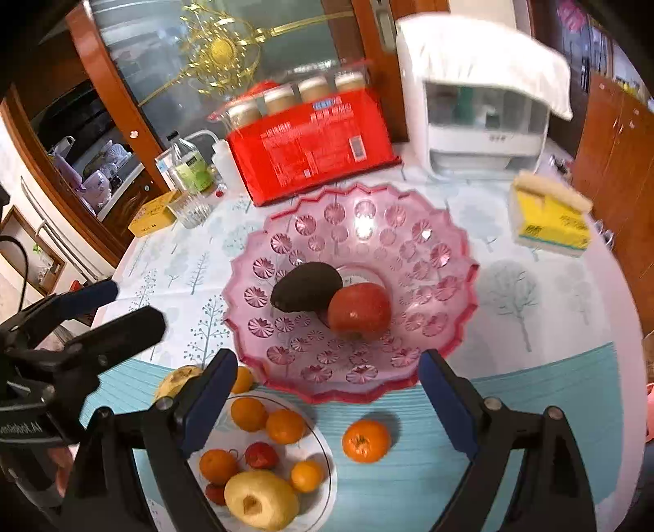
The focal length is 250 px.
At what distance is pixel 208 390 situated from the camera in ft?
0.271

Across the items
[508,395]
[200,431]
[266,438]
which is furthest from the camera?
[266,438]

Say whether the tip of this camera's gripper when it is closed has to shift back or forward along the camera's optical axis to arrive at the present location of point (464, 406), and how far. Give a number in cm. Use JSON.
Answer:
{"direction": "back", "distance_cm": 6.1}

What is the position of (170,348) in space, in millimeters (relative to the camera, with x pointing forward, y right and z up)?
(334, -254, -107)

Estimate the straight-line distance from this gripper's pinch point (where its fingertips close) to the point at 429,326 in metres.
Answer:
0.135

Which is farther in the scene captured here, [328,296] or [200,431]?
[328,296]

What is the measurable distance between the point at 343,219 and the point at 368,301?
0.501 feet

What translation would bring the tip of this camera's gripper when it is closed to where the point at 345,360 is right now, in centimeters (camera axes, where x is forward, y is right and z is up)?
(11.2, 1.7, -4.2)

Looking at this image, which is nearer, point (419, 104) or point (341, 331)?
point (341, 331)

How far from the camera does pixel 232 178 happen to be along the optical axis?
0.502 meters

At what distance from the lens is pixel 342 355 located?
24.9 centimetres

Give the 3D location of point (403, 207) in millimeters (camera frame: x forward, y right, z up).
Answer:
(302, 97, 96)

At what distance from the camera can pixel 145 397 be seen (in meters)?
0.292

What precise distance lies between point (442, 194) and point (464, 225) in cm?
8.0

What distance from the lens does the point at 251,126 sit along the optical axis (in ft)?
1.161

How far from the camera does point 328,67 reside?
0.398 meters

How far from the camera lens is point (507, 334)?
0.230 meters

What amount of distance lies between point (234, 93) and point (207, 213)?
30.4 cm

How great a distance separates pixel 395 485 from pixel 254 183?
19.40 inches

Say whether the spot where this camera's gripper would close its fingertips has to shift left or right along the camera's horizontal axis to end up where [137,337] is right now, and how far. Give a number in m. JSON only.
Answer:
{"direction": "left", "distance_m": 0.083}

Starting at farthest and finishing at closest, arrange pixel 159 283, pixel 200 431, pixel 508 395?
pixel 159 283 → pixel 508 395 → pixel 200 431

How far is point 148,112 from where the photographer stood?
0.439 meters

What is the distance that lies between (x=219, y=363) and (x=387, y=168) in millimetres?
463

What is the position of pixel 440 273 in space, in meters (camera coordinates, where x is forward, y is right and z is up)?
(0.253, 0.123, 0.008)

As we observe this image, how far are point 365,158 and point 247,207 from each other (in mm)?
255

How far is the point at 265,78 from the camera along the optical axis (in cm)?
41.3
